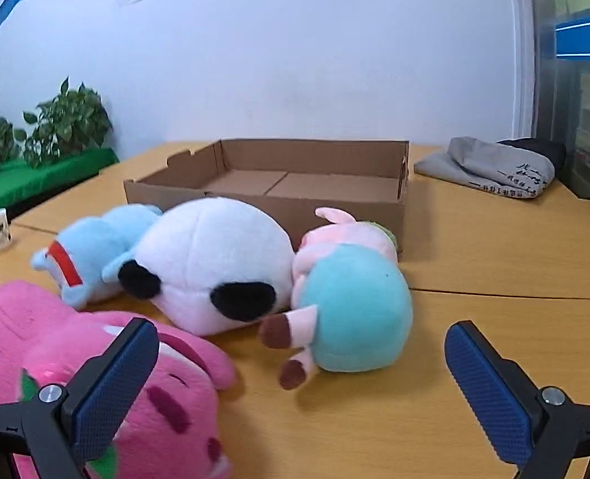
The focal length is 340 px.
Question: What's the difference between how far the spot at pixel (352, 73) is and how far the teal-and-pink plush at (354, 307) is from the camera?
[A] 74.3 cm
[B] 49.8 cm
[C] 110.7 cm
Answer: [A]

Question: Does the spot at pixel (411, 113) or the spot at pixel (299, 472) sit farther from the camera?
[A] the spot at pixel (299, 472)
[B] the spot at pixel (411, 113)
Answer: [B]

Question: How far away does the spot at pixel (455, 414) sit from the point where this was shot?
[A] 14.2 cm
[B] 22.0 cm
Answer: [B]

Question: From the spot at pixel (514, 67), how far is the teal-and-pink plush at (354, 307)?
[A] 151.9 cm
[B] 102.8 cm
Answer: [B]

